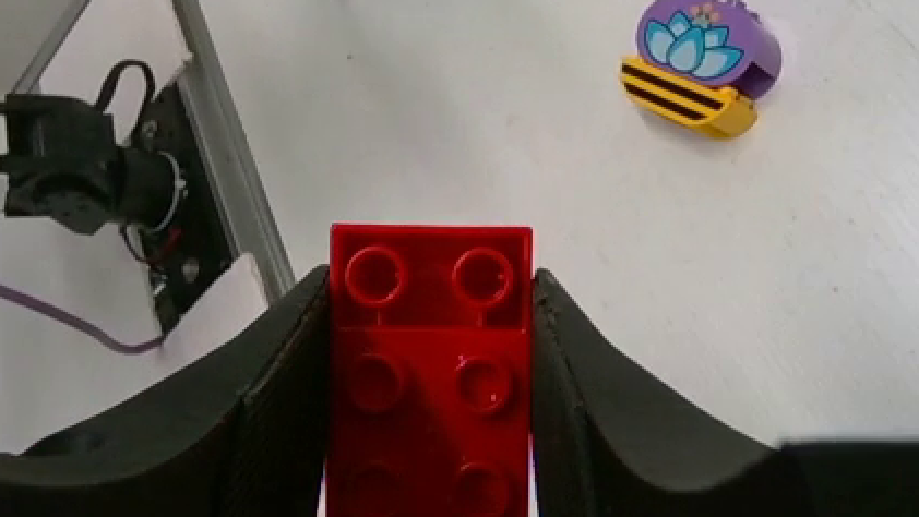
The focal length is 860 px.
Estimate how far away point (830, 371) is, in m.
0.36
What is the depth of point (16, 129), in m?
0.60
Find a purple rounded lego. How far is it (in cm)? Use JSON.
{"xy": [703, 38], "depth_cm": 39.6}
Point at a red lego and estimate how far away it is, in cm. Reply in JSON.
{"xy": [433, 302], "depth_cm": 13.4}
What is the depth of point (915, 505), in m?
0.03
